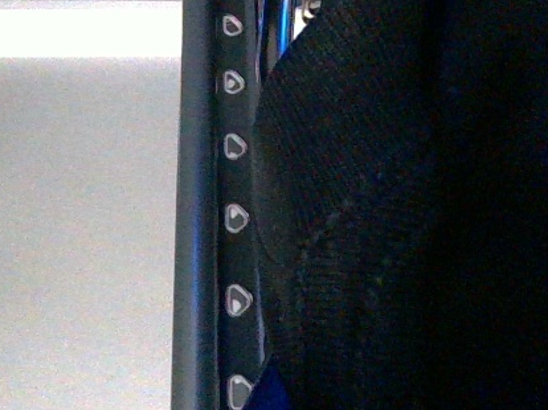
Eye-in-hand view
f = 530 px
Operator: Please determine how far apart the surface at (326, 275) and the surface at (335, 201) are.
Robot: 9 mm
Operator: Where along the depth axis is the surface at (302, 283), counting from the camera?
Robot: 63 mm
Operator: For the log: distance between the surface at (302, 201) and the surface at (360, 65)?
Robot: 19 mm
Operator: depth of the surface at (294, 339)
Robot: 65 mm
